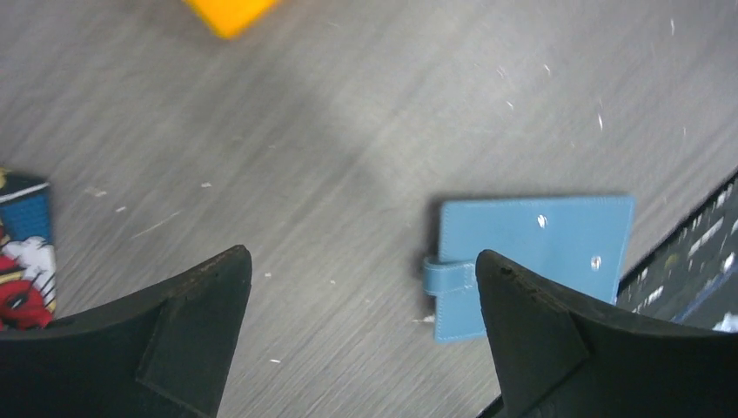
Looking through the camera, the card holder at (534, 252) is about 10.9 inches away.
The range from the camera to the spot at pixel (356, 329) is 11.0 inches.
The distance from the camera to the spot at pixel (177, 72) comes out to 8.7 inches.
The distance between the lens and the spot at pixel (534, 364) is 3.8 inches.
From the viewpoint of this photo, the spot at pixel (666, 70) is 10.4 inches away.
Of the spot at pixel (200, 37) and the spot at pixel (722, 252), the camera is farther from the spot at pixel (722, 252).
From the spot at pixel (722, 252) to the card holder at (534, 252) it is 6.9 inches.
Measured from the camera, the spot at pixel (281, 35) is 8.9 inches away.
